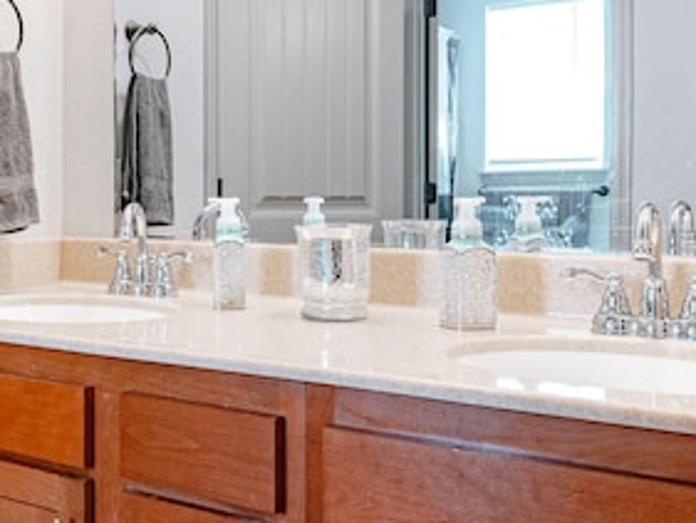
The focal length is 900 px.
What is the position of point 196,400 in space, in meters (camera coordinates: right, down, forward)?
(-0.19, 0.18, 1.13)

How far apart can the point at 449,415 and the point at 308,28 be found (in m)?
1.02

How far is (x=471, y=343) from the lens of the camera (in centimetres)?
127

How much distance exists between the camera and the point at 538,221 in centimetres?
156

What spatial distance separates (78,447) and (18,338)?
0.18m

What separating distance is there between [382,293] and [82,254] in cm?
72

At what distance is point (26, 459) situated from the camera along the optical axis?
127cm

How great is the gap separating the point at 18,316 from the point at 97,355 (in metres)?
0.53

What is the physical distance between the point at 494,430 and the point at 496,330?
46 centimetres

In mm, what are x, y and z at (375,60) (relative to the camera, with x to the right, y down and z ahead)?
(45, -369, 1681)

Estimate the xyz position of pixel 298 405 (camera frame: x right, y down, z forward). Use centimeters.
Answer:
(-6, 17, 106)

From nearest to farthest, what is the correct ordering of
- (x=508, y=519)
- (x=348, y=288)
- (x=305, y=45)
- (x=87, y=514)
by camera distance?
(x=508, y=519) < (x=87, y=514) < (x=348, y=288) < (x=305, y=45)

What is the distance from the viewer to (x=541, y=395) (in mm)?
923

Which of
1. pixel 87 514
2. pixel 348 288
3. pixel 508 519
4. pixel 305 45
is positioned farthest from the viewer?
pixel 305 45

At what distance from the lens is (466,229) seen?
1425mm

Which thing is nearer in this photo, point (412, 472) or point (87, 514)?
point (412, 472)

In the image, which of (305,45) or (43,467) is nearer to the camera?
(43,467)

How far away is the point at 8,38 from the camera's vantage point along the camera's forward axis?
183 centimetres

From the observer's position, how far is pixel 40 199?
76.2 inches

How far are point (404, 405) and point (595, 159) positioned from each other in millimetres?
697

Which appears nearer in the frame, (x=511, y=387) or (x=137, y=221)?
(x=511, y=387)

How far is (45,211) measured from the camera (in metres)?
1.96

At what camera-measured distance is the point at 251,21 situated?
182 centimetres
